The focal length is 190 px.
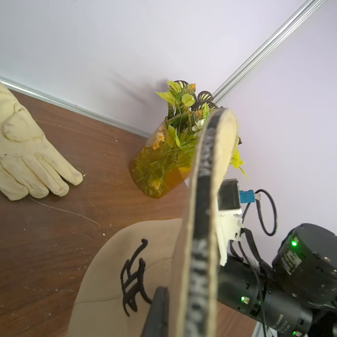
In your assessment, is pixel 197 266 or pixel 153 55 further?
pixel 153 55

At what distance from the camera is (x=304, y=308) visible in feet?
0.608

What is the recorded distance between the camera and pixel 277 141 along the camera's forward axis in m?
0.625

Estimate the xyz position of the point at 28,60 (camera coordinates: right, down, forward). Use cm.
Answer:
(-29.0, -20.8, 40.8)

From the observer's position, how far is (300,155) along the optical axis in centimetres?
58.4

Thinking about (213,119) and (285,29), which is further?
(285,29)

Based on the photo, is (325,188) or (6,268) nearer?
(6,268)

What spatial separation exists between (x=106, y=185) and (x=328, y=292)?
0.410 meters

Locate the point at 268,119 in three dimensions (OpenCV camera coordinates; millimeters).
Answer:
(334, -149, 648)

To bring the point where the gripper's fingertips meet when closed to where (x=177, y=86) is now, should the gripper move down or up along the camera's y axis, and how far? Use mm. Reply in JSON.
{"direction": "up", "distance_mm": 231}

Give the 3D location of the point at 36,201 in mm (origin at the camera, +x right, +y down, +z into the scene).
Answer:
(-219, 51, 309)

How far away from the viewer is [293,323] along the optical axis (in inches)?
7.35

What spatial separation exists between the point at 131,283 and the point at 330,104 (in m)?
0.693

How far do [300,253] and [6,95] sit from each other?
0.514 meters

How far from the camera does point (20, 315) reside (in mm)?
217

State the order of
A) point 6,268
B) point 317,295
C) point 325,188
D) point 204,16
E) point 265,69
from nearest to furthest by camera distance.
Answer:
point 317,295, point 6,268, point 204,16, point 325,188, point 265,69

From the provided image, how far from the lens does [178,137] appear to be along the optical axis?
0.477 meters

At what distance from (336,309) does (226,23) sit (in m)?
0.607

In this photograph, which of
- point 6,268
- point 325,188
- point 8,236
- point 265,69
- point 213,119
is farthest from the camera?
point 265,69

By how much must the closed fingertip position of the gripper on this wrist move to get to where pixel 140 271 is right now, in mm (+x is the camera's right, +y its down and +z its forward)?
(-20, 12, 40)

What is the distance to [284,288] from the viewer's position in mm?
188

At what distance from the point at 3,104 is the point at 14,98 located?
0.031 metres

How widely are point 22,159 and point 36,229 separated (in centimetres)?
11.8

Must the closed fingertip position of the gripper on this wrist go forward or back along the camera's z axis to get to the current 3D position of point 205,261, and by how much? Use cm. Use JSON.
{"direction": "back", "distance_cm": 3.7}

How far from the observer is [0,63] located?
1.283ft

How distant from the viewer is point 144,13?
43.2cm

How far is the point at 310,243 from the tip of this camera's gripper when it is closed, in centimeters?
15.6
